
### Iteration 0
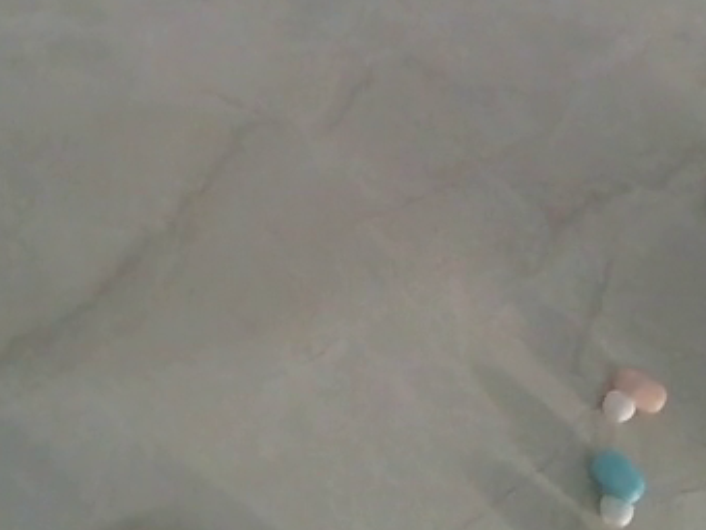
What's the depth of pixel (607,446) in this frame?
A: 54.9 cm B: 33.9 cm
B
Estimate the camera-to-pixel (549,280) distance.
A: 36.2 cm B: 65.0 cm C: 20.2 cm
A
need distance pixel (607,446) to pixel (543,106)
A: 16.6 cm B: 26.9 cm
A
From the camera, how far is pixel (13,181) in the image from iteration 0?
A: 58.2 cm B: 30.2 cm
B

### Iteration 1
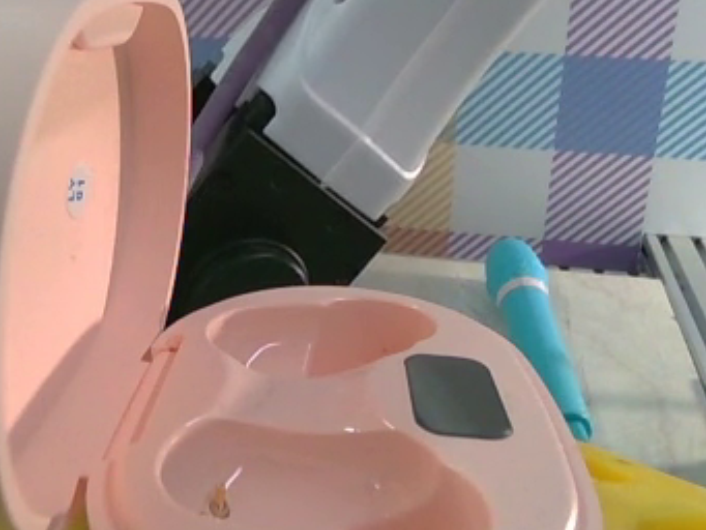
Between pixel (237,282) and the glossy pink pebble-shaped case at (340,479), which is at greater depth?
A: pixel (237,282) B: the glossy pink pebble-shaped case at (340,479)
A
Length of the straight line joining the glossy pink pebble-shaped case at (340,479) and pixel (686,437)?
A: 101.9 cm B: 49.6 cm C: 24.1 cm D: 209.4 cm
B
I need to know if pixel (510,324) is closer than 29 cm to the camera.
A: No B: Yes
A
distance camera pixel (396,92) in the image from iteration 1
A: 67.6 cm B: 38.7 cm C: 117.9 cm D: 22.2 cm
D
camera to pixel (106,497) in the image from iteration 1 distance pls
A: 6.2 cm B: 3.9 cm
A

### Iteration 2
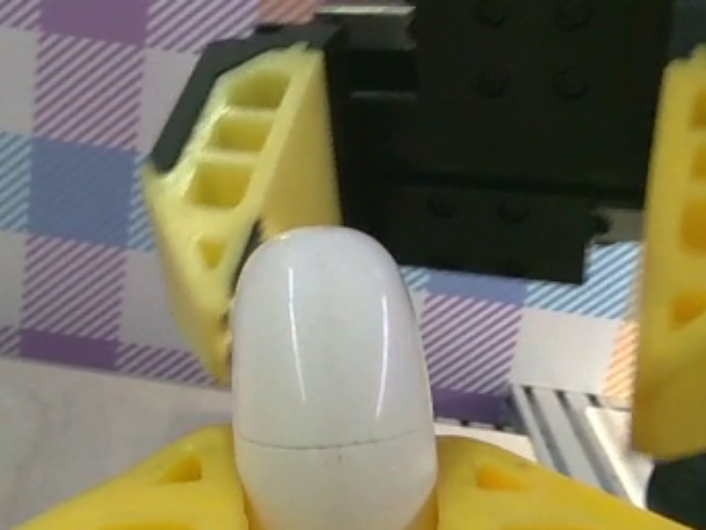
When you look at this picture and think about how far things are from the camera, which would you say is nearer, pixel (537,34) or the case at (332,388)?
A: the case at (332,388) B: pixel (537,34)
A
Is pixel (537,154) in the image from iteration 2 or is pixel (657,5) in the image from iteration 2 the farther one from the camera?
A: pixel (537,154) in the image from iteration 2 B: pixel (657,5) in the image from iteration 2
A

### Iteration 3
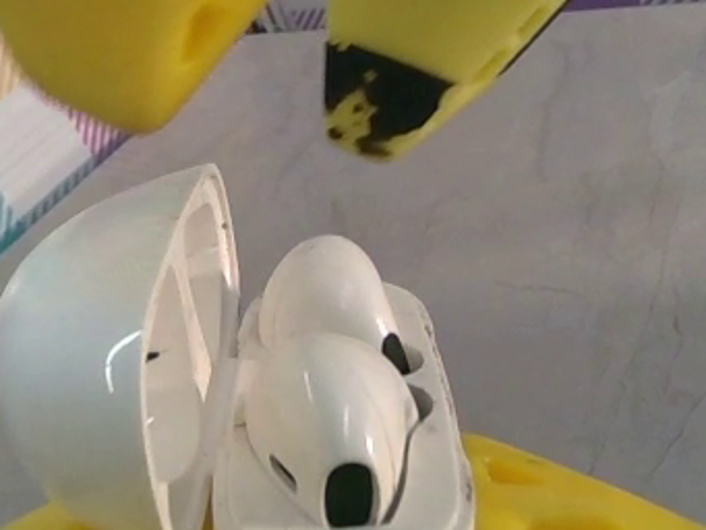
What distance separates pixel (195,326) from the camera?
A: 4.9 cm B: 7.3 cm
B
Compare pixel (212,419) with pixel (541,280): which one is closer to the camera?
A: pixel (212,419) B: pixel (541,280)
A
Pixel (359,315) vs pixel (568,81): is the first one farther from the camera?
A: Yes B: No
B
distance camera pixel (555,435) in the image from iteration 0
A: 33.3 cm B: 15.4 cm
A
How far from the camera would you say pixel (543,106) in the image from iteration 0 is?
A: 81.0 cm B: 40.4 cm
B
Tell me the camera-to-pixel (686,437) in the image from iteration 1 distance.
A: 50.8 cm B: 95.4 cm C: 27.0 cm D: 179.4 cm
A
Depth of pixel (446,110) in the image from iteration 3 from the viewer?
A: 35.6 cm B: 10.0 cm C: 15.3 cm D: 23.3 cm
C
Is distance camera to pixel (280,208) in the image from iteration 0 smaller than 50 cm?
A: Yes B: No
A
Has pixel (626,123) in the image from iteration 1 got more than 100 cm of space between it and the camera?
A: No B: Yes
A
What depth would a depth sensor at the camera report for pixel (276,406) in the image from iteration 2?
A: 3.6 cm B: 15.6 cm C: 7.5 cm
C
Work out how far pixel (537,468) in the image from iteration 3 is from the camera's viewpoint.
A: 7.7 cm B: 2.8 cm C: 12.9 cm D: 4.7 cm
A
